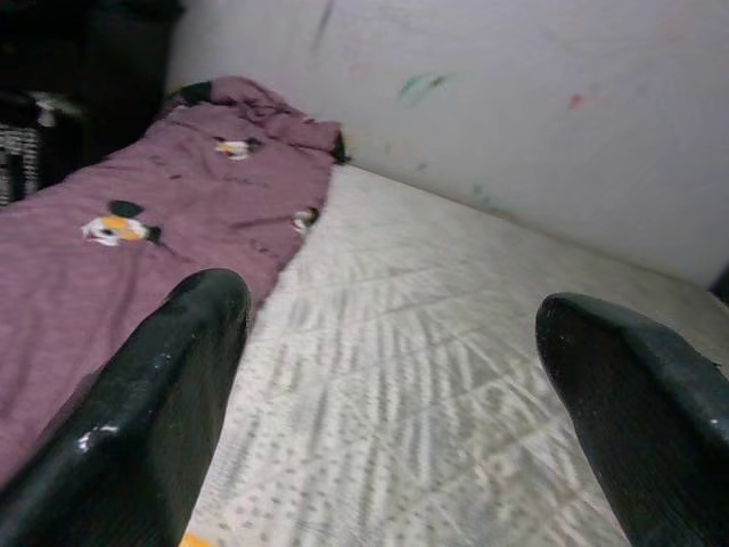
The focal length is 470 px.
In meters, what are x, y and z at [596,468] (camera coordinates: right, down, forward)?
(0.040, 0.035, 0.081)

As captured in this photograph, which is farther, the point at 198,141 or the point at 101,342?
the point at 198,141

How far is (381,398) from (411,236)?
21.44 inches

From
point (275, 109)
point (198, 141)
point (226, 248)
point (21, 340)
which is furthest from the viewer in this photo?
point (275, 109)

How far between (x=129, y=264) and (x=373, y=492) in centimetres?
44.9

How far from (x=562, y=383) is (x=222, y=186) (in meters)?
0.91

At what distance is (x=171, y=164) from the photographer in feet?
3.02

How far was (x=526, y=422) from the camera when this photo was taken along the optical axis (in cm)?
66.3

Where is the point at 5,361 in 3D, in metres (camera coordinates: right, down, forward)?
(-0.359, 0.089, 0.453)

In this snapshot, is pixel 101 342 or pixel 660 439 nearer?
pixel 660 439

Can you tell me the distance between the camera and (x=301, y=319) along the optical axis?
2.281ft

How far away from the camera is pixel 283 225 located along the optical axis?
87.4 cm

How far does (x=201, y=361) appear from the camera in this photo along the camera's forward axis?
0.07 m

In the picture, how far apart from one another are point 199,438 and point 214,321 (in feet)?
0.06

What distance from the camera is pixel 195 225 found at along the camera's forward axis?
0.76m

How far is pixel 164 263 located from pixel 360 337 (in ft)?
1.00

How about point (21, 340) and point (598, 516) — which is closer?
point (21, 340)

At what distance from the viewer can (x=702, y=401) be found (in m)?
0.06

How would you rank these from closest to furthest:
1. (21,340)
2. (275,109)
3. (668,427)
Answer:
(668,427) < (21,340) < (275,109)

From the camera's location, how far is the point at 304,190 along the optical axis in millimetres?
1028

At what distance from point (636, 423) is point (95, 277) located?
67.0 cm

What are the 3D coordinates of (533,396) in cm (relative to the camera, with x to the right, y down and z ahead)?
(25.8, 19.5, 72.0)

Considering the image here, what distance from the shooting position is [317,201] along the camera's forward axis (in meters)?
1.02
